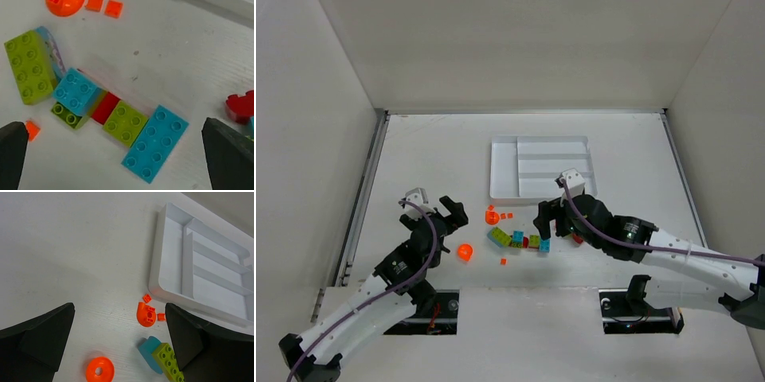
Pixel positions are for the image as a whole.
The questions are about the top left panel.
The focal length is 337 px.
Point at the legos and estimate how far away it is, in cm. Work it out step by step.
Pixel: (155, 142)
Edges: (135, 173), (174, 114)
Size in pixels = sqrt((174 - 135)^2 + (173 - 114)^2) = 71 px
Actual size: about 6.3 cm
Depth = focal length * actual size / size in pixels = 337 * 6.3 / 71 = 29.9 cm
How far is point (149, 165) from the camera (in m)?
0.293
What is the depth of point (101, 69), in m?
0.352
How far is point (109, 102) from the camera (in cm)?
32.6
